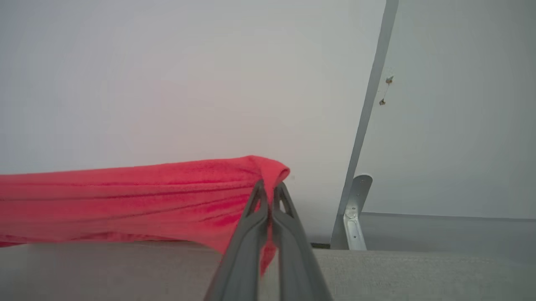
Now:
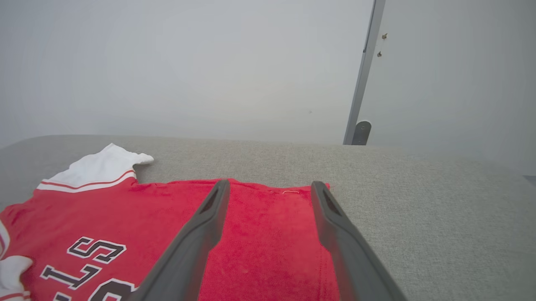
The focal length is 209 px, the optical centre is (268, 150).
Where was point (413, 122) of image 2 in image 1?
[423, 173]
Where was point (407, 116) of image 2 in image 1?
[417, 167]
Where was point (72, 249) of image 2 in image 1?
out of view
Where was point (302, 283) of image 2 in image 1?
out of view
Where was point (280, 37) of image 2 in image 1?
[240, 100]
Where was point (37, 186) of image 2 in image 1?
out of view
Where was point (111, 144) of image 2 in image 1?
out of view
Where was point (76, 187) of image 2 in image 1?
out of view
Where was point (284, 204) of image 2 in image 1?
out of view
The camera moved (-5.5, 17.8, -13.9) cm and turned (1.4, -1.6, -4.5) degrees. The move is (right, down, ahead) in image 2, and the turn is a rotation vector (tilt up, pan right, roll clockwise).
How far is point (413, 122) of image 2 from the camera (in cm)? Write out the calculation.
Same point in image 1: (423, 173)
Lens distortion: small
With the camera's turn undone = (423, 173) rotated by (-1.4, 1.6, 4.5) degrees = (430, 191)
Shift in y = 191 - 122 = 69 px
Pixels from centre = 191 - 150 = 41 px
Depth = (focal length * move down - pixels from centre * move ahead) / shift = (209 * 17.8 - 41 * (-13.9)) / 69 = (3720.2 - (-569.9)) / 69 = 4290.1 / 69 = 62.2 cm
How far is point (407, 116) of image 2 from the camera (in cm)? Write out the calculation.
Same point in image 1: (417, 167)
Lens distortion: small
With the camera's turn undone = (417, 167) rotated by (-1.4, 1.6, 4.5) degrees = (424, 185)
Shift in y = 185 - 116 = 69 px
Pixels from centre = 185 - 150 = 35 px
Depth = (focal length * move down - pixels from centre * move ahead) / shift = (209 * 17.8 - 35 * (-13.9)) / 69 = (3720.2 - (-486.5)) / 69 = 4206.7 / 69 = 61.0 cm
